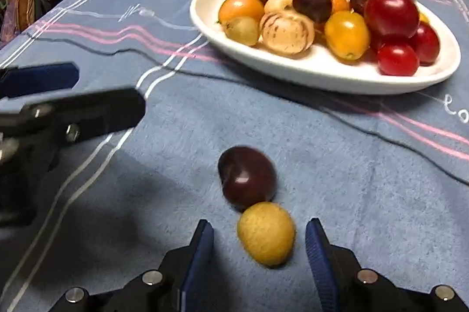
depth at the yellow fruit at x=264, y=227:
10.8 centimeters
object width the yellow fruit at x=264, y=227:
2.4 centimeters
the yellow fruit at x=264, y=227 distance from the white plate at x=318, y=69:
9.1 centimeters
